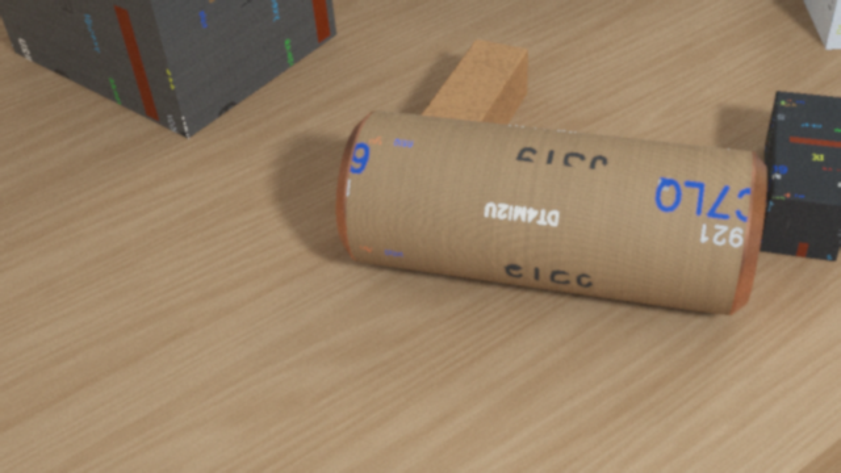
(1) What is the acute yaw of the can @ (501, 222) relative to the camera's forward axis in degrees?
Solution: 72°
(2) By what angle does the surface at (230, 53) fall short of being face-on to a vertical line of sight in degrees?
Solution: 90°
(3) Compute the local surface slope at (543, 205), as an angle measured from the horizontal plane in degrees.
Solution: 46°
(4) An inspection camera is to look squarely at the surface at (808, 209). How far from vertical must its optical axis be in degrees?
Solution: 90°
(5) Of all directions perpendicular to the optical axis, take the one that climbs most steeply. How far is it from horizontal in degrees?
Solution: 47°
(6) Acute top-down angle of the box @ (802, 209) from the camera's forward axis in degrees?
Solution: 18°
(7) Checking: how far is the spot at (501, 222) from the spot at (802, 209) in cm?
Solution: 10.4 cm
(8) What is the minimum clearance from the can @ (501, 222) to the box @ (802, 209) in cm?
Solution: 0.5 cm
